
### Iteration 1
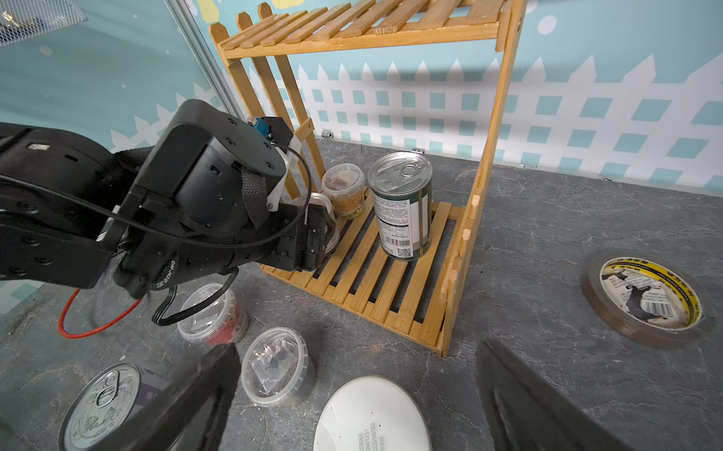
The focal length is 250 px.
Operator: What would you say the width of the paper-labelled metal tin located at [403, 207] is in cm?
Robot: about 6.9 cm
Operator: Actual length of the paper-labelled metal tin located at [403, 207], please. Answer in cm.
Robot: about 14.1 cm

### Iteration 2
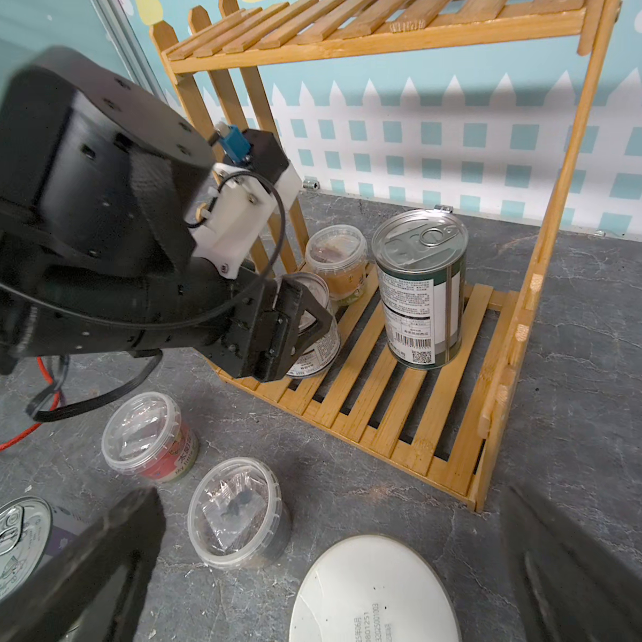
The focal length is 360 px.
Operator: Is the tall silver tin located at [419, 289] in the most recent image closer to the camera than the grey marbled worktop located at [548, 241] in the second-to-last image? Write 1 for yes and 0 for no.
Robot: 1
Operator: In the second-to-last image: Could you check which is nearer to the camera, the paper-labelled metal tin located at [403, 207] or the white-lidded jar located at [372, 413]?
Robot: the white-lidded jar
